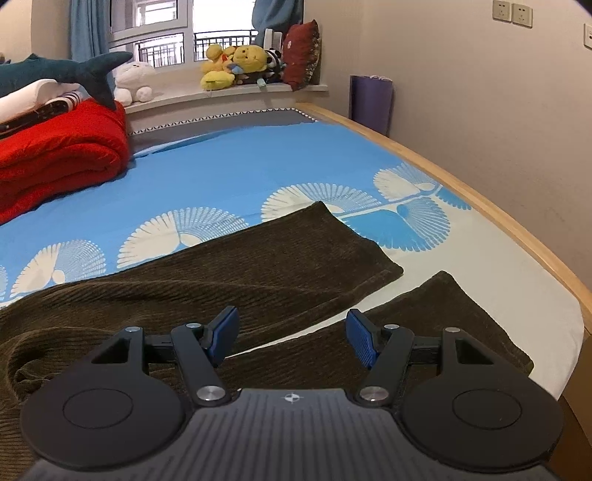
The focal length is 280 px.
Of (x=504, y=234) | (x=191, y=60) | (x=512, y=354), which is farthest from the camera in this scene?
(x=191, y=60)

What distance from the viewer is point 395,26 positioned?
3.075 feet

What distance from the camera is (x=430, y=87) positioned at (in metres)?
0.936

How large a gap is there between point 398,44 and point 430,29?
20.9cm

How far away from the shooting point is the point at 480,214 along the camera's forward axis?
557mm

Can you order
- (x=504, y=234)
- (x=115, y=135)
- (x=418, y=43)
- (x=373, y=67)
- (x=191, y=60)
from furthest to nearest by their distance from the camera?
(x=191, y=60), (x=373, y=67), (x=418, y=43), (x=115, y=135), (x=504, y=234)

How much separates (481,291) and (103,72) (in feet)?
3.852

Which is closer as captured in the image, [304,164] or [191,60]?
[304,164]

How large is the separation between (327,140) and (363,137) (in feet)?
0.436

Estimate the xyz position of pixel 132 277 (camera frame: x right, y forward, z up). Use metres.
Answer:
(-0.270, 0.405, -0.049)

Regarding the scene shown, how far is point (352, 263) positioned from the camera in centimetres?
44.8

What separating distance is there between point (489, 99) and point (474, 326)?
34.80 inches

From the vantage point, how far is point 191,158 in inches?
31.79

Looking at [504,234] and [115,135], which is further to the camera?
[115,135]

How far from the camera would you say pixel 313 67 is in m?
1.183

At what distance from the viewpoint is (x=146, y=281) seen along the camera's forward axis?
0.367 metres

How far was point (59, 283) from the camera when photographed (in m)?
0.389

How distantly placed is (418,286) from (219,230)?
373 millimetres

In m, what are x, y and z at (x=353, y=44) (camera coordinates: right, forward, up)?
(0.319, 1.156, 1.084)

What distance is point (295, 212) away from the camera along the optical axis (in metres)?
0.550

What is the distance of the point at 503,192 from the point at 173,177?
1116 millimetres

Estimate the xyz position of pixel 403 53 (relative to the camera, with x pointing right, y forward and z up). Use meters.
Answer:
(0.510, 0.978, 0.909)

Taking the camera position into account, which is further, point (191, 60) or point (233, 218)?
point (191, 60)
